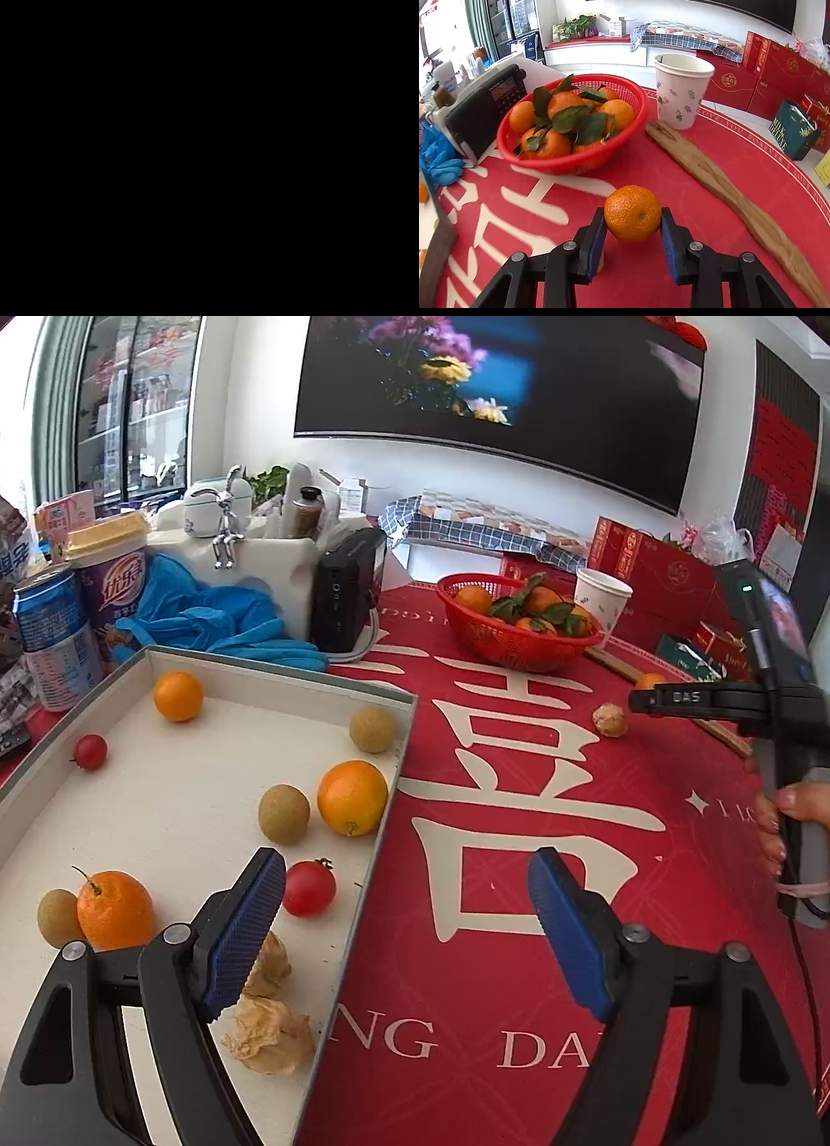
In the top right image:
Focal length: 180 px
Tell me the width of the loose tangerine at pixel (633, 213) in the real world. Roughly is fine. 3 cm
Can you estimate how far the loose tangerine at pixel (633, 213) is from the long wooden paddle at pixel (732, 189)? Roughly is fine. 11 cm
How far does the long wooden paddle at pixel (732, 189) lie from the point of view of this shot? Roughly is fine. 15 cm
